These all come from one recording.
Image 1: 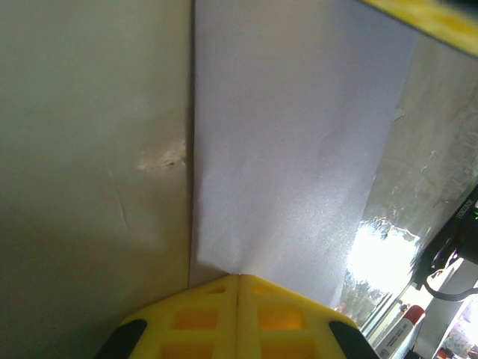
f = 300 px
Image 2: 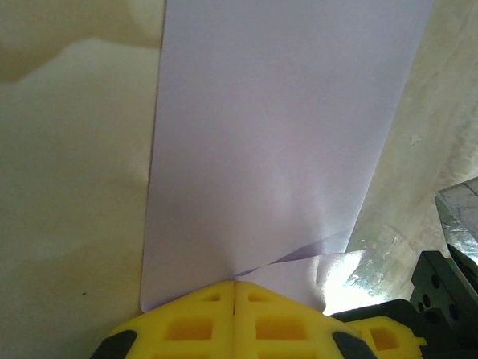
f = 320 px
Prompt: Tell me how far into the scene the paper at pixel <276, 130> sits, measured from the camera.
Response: 0.083 metres

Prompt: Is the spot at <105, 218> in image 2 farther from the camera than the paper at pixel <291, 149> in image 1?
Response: no

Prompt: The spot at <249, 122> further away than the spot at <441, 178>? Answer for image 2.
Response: no

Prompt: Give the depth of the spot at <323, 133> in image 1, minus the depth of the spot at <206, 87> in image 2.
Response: 0.029 metres

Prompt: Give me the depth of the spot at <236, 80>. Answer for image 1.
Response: 0.062 metres

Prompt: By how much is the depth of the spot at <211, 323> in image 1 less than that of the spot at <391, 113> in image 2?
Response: 0.054 metres

